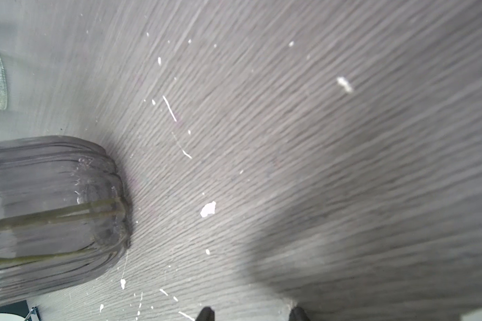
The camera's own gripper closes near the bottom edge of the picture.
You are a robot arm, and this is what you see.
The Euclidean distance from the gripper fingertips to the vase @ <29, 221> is 14.4 cm.
